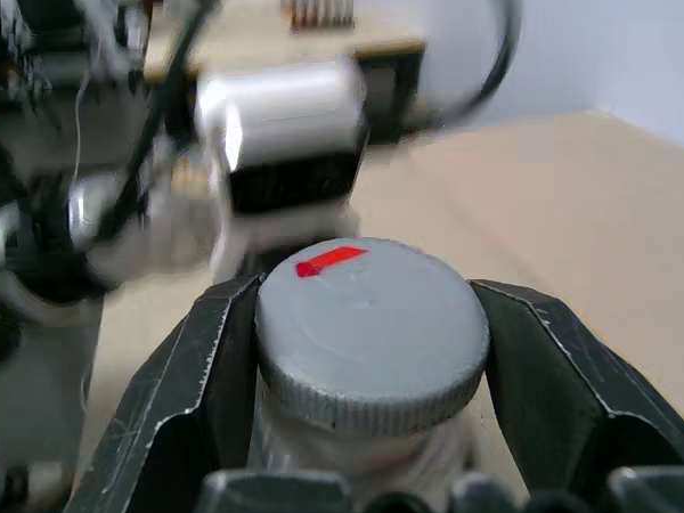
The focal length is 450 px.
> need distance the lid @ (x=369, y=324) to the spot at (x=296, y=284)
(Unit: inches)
0.7 in
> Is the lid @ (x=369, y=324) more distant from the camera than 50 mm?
Yes
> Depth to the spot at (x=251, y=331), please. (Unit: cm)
8.9 cm
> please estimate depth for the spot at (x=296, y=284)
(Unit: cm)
9.4 cm
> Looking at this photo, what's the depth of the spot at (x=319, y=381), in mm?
77 mm
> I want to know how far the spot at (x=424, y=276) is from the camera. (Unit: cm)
9.9 cm
